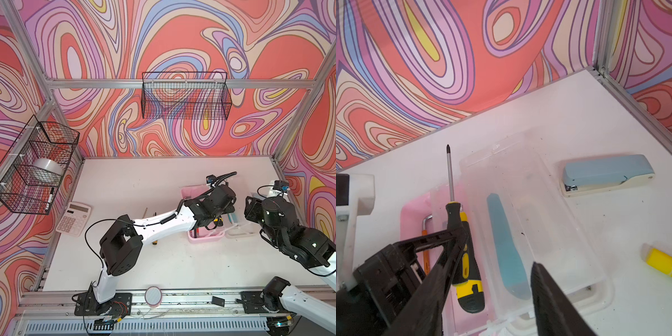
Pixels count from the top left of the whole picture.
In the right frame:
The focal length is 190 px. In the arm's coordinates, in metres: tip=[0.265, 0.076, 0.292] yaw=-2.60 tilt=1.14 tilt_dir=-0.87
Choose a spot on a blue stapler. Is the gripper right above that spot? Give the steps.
Blue stapler: pixel (607, 174)
Where the gripper would land: (539, 303)
Error right in the picture: about 0.153 m
Error up in the picture: about 0.169 m
Picture right, in the arm's axes = (cos(yaw), sin(yaw)) = (cos(-2.60), sin(-2.60)) = (-0.857, -0.516)
Picture up, in the arm's axes = (-sin(yaw), cos(yaw)) = (0.516, -0.857)
Move = error right * picture right + error up * picture up = 0.153 * (-0.857, -0.516) + 0.169 * (0.516, -0.857) = (-0.044, -0.224) m
Target = tip + move = (0.265, 0.076) + (-0.044, -0.224) = (0.221, -0.148) m
Length of the move = sqrt((-0.044)^2 + (-0.224)^2) = 0.228 m
Lined up (within 0.02 m)? 0.228 >= 0.02, so no
